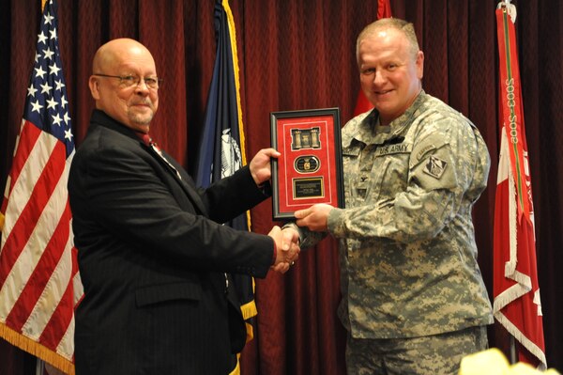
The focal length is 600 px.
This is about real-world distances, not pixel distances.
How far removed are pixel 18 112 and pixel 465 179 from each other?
2.59 m

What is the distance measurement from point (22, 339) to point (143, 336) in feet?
4.57

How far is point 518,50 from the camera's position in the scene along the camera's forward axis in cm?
416

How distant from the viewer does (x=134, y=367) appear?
2.12m

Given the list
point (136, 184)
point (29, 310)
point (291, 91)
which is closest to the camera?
point (136, 184)

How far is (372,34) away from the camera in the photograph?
2.48 meters

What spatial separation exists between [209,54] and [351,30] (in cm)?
99

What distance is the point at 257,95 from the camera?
153 inches

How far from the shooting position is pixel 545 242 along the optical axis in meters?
4.14

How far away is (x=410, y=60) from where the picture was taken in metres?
2.48

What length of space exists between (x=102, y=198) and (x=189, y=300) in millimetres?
485

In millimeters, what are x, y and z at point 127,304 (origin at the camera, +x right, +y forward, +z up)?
(-547, 2137, -413)

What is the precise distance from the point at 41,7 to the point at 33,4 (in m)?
0.08

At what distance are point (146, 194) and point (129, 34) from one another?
6.16 feet

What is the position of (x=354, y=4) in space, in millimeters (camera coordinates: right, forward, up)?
(494, 4094, 1243)

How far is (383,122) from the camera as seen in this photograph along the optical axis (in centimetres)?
261

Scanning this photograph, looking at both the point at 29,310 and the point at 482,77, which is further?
the point at 482,77

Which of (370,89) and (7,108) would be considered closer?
(370,89)

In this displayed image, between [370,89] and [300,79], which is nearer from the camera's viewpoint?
[370,89]

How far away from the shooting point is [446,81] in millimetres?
4062

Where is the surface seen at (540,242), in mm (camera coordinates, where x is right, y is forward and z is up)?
(1774, 4137, -380)

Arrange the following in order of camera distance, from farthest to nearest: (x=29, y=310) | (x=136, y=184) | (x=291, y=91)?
(x=291, y=91), (x=29, y=310), (x=136, y=184)

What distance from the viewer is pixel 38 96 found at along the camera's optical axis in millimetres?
3330
